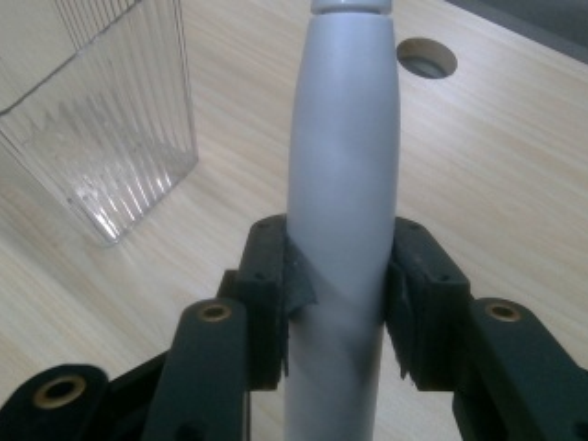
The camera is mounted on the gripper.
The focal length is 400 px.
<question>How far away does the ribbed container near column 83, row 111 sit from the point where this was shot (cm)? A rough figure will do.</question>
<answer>15 centimetres</answer>
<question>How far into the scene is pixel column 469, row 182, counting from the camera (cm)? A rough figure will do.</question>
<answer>26 centimetres</answer>
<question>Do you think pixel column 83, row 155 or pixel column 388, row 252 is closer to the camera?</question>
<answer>pixel column 388, row 252</answer>
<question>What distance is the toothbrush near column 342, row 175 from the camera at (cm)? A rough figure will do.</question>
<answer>8 centimetres</answer>
